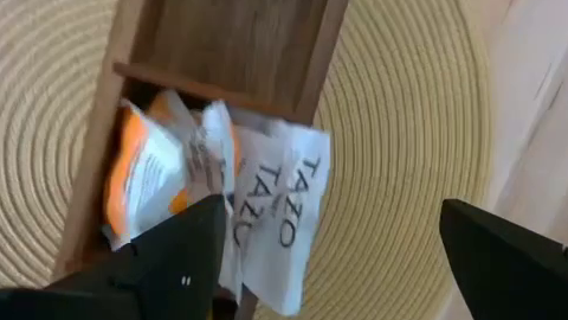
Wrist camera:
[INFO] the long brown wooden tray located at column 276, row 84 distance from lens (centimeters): 19.4
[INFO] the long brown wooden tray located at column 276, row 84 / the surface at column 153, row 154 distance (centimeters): 8.1
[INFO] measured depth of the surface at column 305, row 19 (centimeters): 18.9
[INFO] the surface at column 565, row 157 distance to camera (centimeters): 22.9
